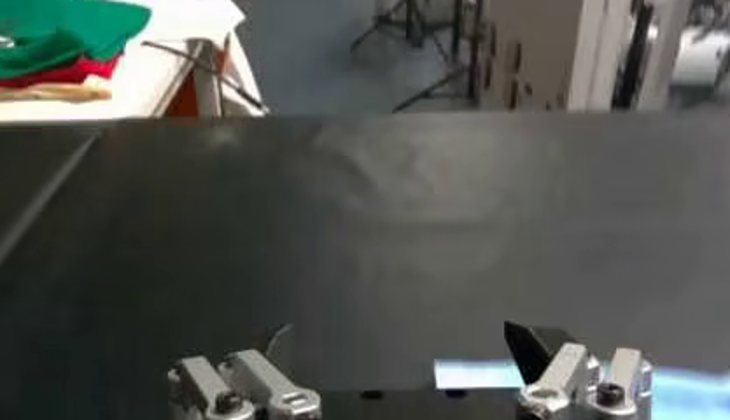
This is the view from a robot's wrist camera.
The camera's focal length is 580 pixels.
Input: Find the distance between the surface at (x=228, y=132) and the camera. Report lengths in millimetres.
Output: Looks like 563 millimetres.
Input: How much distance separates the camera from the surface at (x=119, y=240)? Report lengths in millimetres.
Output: 420 millimetres from the camera.
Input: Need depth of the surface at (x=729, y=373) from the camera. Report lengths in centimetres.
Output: That's 31.5 centimetres.
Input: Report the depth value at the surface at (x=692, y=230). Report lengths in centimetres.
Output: 42.6 centimetres, roughly.
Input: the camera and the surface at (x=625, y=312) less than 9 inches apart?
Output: no
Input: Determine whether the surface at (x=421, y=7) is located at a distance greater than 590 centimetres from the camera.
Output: no
